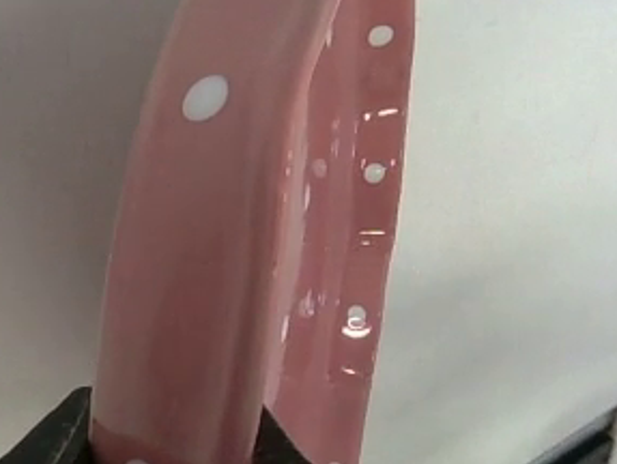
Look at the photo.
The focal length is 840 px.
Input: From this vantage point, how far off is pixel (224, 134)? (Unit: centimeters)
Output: 10.6 cm.
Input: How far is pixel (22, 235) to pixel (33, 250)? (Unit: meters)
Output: 0.006 m.
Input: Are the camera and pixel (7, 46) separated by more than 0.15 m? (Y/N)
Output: Y.
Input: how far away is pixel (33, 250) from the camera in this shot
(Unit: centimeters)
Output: 21.7 cm.
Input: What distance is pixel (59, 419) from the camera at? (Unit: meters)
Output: 0.119 m.
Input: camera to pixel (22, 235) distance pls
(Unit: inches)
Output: 8.4 in.
